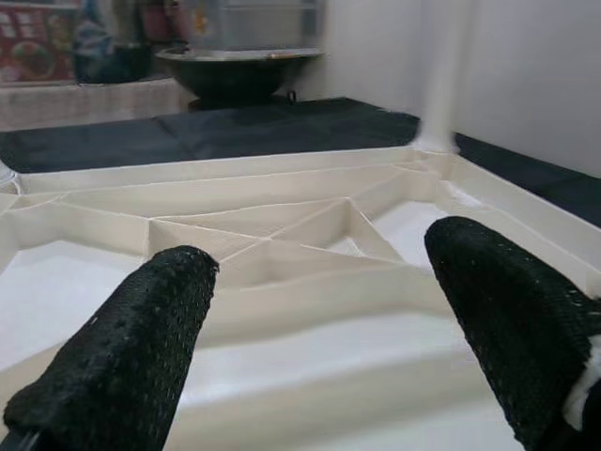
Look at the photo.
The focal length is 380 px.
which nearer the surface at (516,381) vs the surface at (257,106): surface at (516,381)
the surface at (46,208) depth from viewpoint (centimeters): 28.1
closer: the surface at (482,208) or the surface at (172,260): surface at (172,260)
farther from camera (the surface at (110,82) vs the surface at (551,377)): surface at (110,82)
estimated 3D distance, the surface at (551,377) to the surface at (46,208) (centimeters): 32.0
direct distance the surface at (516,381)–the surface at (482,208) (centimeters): 29.2
